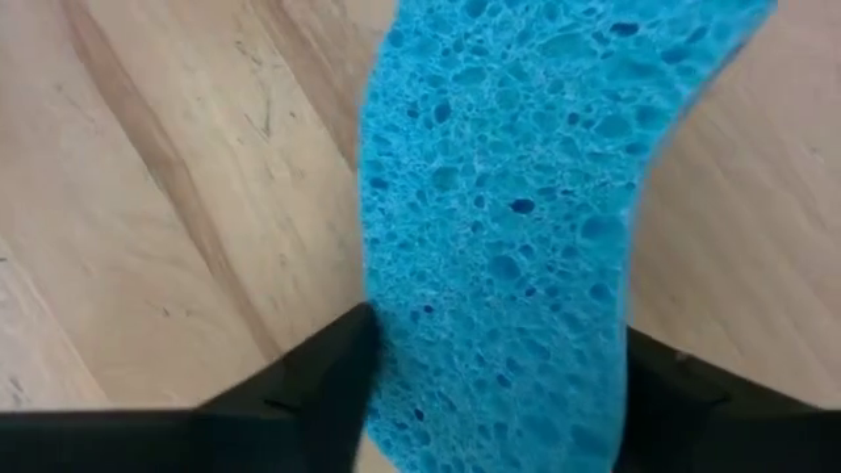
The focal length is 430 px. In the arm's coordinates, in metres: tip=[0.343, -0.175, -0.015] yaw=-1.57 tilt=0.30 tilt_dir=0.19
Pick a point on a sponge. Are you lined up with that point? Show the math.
Sponge: pixel (511, 225)
Going straight down, the gripper lands at: (463, 314)
Offset right in the picture ≈ 0.007 m
Offset up in the picture ≈ 0.023 m
Picture right, in the arm's axes = (cos(yaw), sin(yaw)) = (cos(-1.57), sin(-1.57)) = (0.001, -1.000)
Picture up, in the arm's axes = (-sin(yaw), cos(yaw)) = (1.000, 0.001)
Move = offset right × picture right + offset up × picture up = 0.007 × (0.001, -1.000) + 0.023 × (1.000, 0.001) = (0.023, -0.007) m
Target = tip + move = (0.343, -0.175) + (0.023, -0.007) = (0.366, -0.182) m
Length of the move = √(0.023² + (-0.007)²) = 0.024 m
Lined up (within 0.02 m)? 0.024 ≥ 0.02, so no
